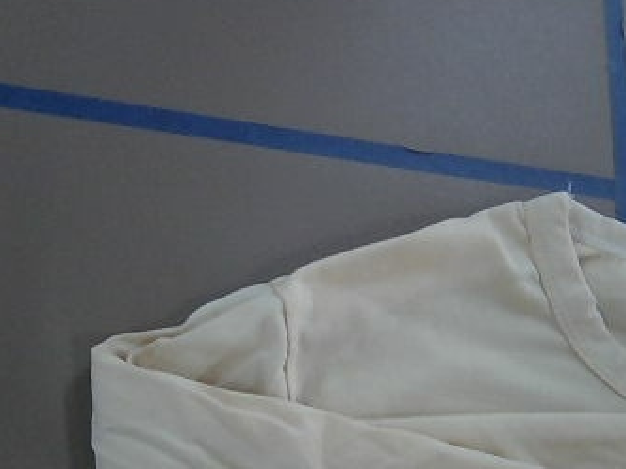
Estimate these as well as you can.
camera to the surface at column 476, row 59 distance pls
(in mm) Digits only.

397

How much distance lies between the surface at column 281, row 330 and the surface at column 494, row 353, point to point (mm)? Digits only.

84

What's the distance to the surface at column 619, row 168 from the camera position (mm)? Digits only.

394

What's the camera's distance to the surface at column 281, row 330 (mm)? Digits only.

331

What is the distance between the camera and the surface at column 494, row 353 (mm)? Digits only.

342

